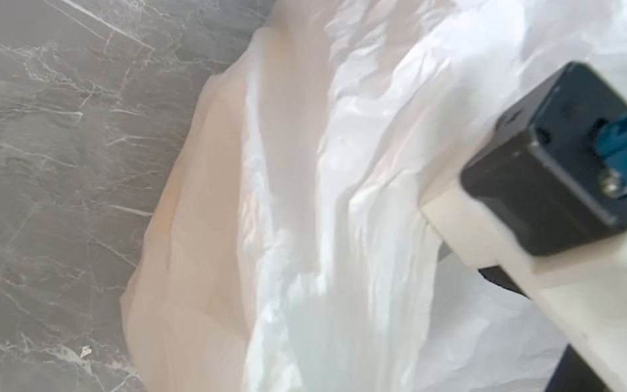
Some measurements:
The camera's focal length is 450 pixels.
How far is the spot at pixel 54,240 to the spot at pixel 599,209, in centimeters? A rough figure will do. 29
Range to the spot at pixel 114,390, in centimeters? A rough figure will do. 26
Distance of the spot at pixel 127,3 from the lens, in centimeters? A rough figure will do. 34
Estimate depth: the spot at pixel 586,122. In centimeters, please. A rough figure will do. 11
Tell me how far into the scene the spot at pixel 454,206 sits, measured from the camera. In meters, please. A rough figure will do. 0.12
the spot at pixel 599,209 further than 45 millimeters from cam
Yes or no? Yes
